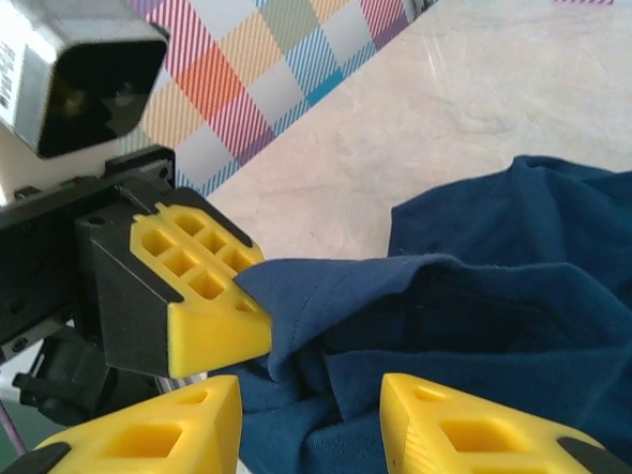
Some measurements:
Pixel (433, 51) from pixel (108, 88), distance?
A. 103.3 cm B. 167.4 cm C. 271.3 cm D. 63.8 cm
D.
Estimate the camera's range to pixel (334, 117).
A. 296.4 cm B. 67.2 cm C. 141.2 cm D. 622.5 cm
B.
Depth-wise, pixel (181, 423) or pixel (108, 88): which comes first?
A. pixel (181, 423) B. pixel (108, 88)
A.
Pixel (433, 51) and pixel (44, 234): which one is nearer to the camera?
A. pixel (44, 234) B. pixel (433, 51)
A.
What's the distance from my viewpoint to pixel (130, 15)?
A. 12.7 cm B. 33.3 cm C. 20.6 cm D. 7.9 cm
A.
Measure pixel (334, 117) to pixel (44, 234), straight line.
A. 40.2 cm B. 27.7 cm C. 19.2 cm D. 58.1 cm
D.
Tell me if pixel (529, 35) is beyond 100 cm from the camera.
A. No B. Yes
A.
